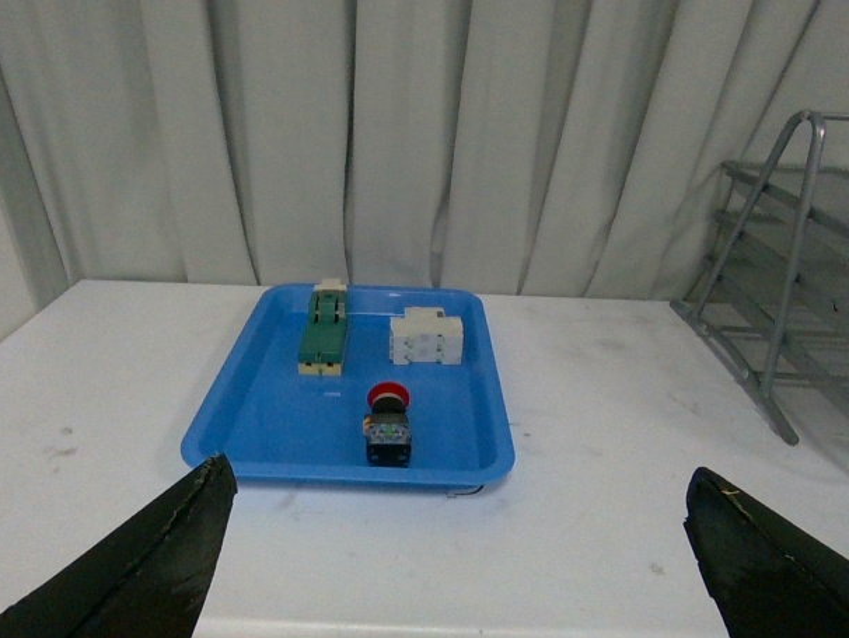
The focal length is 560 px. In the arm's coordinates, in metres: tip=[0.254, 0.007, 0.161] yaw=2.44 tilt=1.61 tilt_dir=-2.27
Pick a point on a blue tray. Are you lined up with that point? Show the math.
Blue tray: pixel (276, 422)
Where the gripper would land if lowered vertically: below the picture
Offset right in the picture ≈ -0.113 m
Offset up in the picture ≈ 0.337 m
Picture right, in the arm's axes = (cos(yaw), sin(yaw)) = (cos(2.44), sin(2.44)) = (-0.764, 0.645)
Picture up, in the arm's axes = (-sin(yaw), cos(yaw)) = (-0.645, -0.764)
Move = offset right × picture right + offset up × picture up = -0.113 × (-0.764, 0.645) + 0.337 × (-0.645, -0.764) = (-0.131, -0.330) m
Goal = tip + move = (0.254, 0.007) + (-0.131, -0.330) = (0.123, -0.323) m
Length of the move = √((-0.131)² + (-0.330)²) = 0.355 m
Lined up (within 0.02 m)? 0.355 ≥ 0.02, so no
